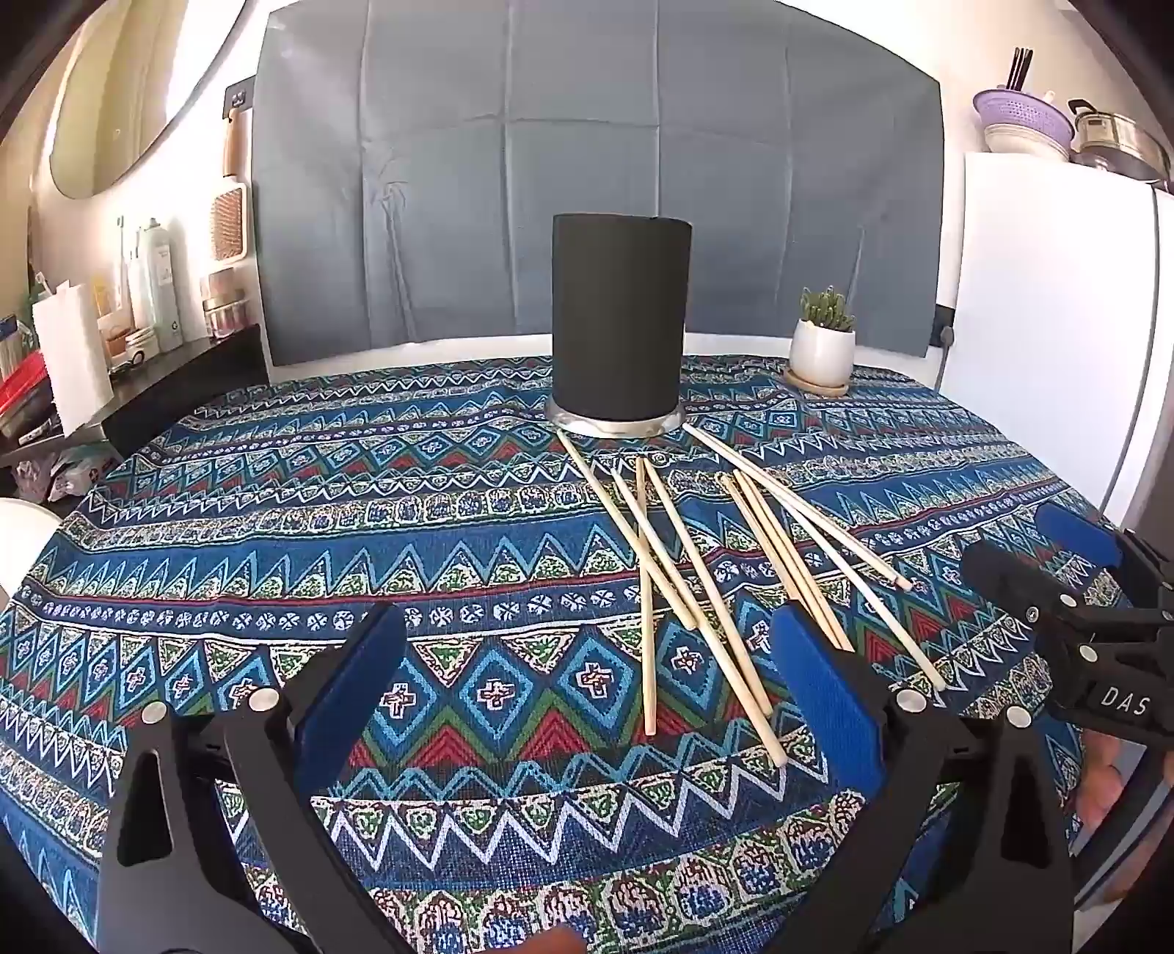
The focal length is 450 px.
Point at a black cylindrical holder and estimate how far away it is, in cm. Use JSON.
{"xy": [621, 269], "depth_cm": 28.2}
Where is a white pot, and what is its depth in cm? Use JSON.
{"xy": [821, 356], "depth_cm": 44.1}
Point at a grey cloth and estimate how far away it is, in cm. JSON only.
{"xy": [422, 137], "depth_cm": 44.0}
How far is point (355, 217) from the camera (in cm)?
48.1
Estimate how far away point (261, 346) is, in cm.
53.9
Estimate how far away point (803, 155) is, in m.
0.50
